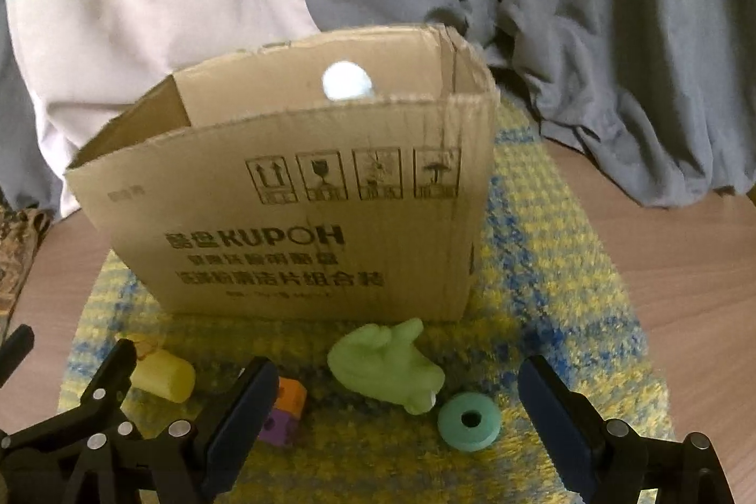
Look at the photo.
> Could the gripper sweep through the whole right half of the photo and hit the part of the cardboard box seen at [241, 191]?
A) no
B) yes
A)
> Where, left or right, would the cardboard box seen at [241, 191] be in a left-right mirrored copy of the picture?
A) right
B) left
A)
